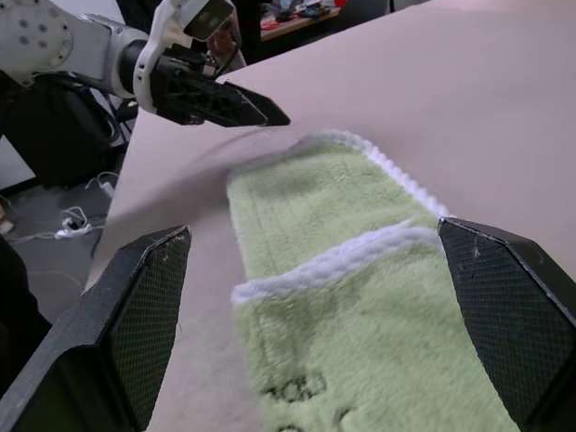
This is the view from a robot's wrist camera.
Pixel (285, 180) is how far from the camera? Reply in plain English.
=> The depth is 28.0 cm.
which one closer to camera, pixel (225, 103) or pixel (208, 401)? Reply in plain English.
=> That would be pixel (208, 401).
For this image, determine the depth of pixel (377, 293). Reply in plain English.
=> Its depth is about 17.2 cm.
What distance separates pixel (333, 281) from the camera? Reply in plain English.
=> About 17.6 cm.
